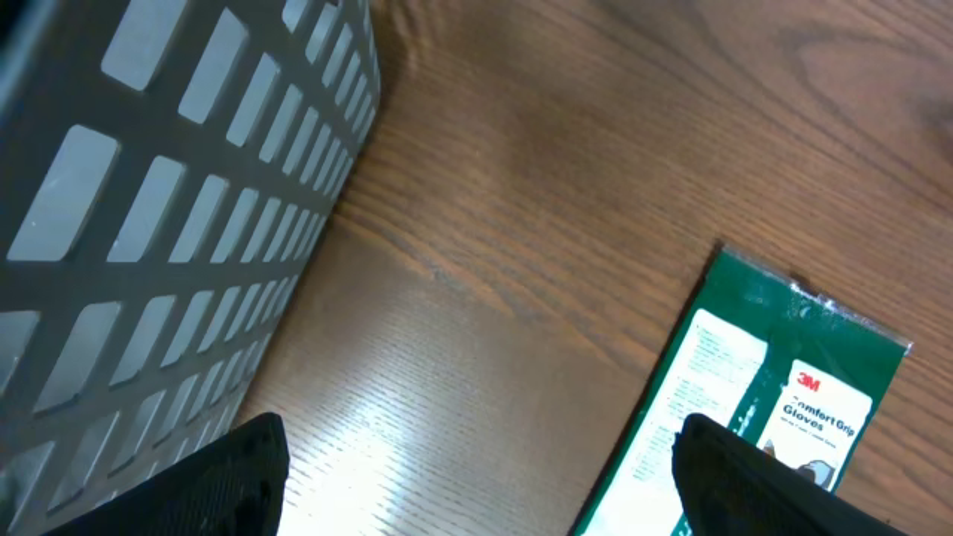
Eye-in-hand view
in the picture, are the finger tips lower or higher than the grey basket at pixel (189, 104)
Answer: Lower
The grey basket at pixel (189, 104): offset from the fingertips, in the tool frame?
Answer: 6.5 centimeters left, 5.8 centimeters up, 4.3 centimeters forward
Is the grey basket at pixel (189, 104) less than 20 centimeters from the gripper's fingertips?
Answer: Yes
